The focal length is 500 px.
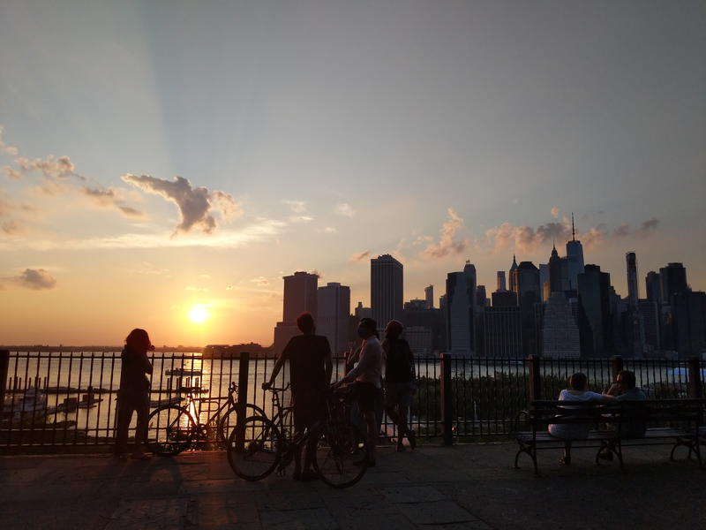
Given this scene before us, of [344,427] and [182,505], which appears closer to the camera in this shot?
[182,505]

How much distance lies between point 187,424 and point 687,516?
23.1 ft

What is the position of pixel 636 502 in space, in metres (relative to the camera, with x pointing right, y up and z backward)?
(3.28, -2.74, -5.73)

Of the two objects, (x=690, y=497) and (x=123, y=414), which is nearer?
(x=690, y=497)

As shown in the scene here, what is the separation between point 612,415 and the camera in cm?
740

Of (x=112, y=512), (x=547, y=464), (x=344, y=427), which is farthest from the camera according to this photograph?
(x=547, y=464)

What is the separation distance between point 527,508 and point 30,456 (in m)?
7.47

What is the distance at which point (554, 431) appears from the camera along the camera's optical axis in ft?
24.1

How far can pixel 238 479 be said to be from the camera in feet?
21.9

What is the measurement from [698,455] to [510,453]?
107 inches

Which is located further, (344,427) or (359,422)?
(359,422)

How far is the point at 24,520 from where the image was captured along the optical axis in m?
4.91

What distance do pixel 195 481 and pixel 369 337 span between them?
3.19 meters

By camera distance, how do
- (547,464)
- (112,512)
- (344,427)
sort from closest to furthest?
1. (112,512)
2. (344,427)
3. (547,464)

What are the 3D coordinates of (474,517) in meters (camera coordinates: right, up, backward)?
(1.27, -2.64, -5.18)

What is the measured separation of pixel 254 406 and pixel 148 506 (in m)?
1.71

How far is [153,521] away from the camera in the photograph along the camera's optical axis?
4.95m

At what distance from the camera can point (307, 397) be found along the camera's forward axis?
6.57 m

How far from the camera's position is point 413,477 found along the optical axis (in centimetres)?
689

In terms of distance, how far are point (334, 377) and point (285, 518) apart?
1100 inches

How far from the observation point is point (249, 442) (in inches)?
263

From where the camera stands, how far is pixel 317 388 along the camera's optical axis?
6.60 metres

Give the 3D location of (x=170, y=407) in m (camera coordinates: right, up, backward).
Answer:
(-2.79, -2.18, -7.59)
